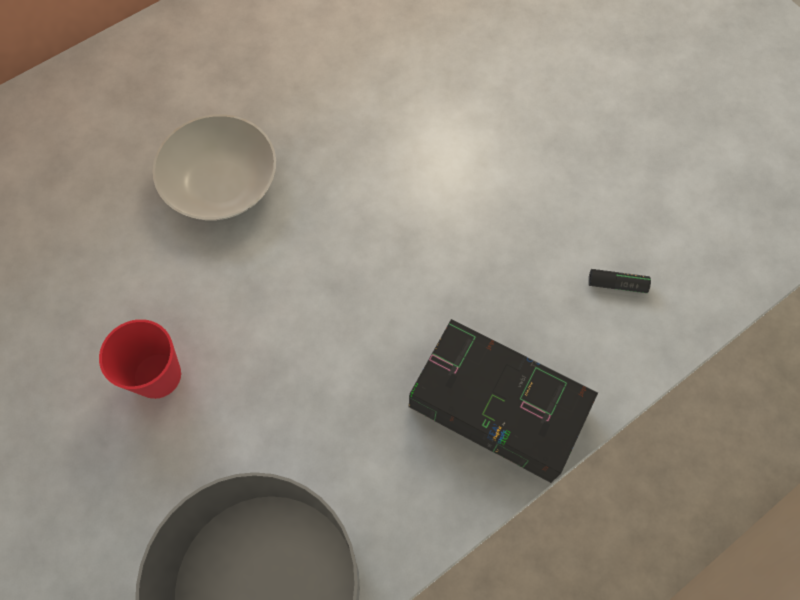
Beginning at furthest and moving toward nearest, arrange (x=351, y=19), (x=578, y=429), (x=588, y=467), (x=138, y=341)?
(x=588, y=467), (x=351, y=19), (x=138, y=341), (x=578, y=429)

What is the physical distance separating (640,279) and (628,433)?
978mm

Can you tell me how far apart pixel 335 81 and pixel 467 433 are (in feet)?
1.697

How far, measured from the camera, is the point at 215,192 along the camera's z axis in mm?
982

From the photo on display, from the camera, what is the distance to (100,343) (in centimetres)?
90.7

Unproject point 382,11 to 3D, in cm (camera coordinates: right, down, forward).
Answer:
(-2.5, -41.2, 110.2)

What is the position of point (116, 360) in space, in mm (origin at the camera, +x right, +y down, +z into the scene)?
(-311, 66, 847)

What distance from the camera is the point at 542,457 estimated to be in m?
0.800

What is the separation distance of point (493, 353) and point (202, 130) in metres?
0.473

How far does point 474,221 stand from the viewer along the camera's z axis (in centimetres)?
97.2

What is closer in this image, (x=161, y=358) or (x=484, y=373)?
(x=484, y=373)

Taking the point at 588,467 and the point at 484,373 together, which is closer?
the point at 484,373

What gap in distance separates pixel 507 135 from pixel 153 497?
0.623 meters

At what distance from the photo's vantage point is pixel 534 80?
1.057 m

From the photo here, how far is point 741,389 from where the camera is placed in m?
1.846

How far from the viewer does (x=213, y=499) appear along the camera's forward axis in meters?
0.776

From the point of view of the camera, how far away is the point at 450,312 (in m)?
0.924
